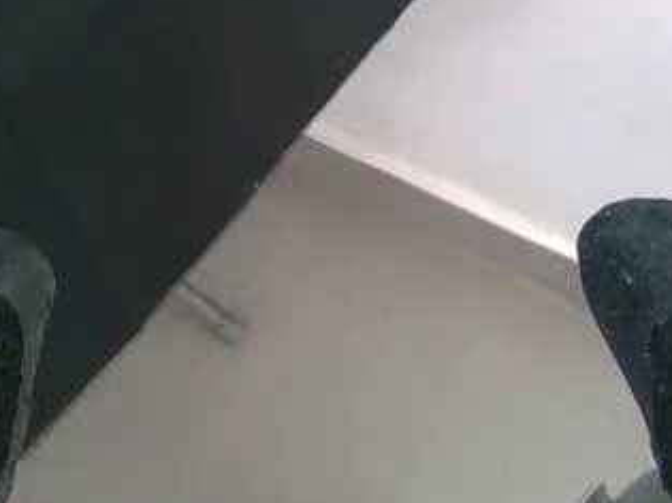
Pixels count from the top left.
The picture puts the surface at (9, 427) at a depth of 84 millimetres.
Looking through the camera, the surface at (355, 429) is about 901 millimetres away.
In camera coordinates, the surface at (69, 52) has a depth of 231 millimetres.
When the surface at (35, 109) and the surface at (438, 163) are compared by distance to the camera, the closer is the surface at (35, 109).
